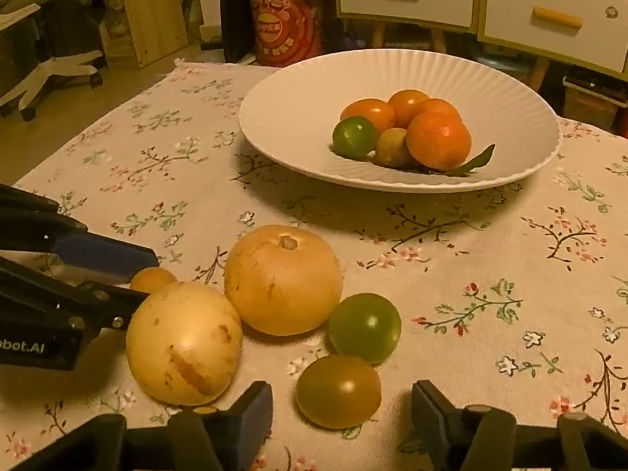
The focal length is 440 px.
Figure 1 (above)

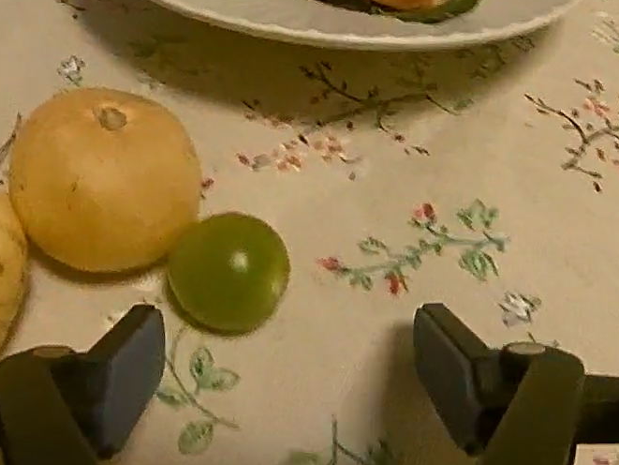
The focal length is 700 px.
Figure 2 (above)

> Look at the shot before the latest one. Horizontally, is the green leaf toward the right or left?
Right
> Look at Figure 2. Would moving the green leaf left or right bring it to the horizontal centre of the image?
Right
